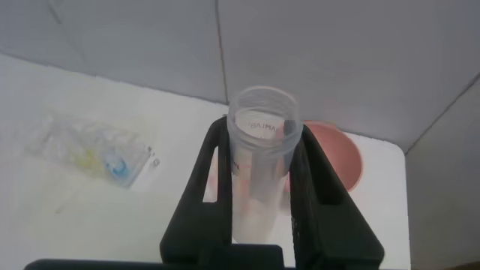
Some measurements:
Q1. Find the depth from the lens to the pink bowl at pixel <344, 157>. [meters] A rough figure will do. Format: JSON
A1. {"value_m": 0.43}

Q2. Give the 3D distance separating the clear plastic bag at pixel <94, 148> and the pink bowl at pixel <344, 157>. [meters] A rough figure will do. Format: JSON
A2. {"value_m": 0.50}

